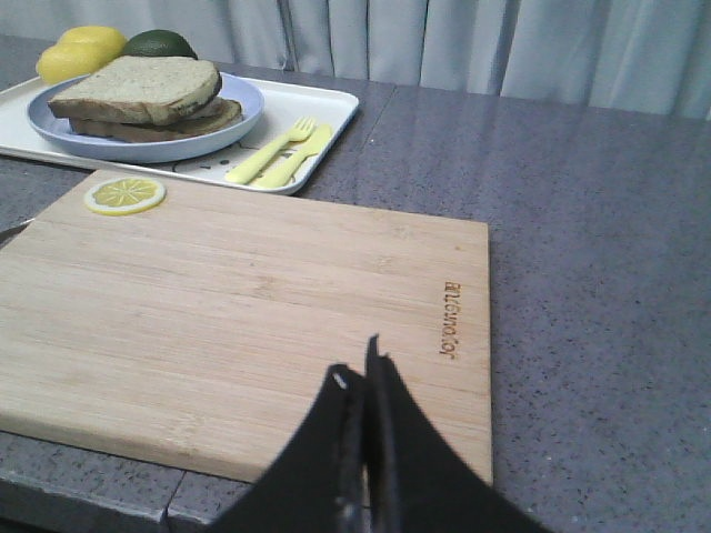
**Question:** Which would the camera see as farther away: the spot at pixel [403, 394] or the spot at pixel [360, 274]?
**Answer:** The spot at pixel [360, 274]

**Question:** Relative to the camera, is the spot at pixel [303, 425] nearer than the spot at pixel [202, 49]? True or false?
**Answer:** True

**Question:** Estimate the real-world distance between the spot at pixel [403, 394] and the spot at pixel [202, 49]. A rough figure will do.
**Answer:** Roughly 809 mm

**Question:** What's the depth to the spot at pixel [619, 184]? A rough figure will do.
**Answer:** Roughly 534 mm

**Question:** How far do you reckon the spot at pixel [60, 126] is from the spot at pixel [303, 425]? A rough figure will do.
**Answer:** Roughly 561 mm

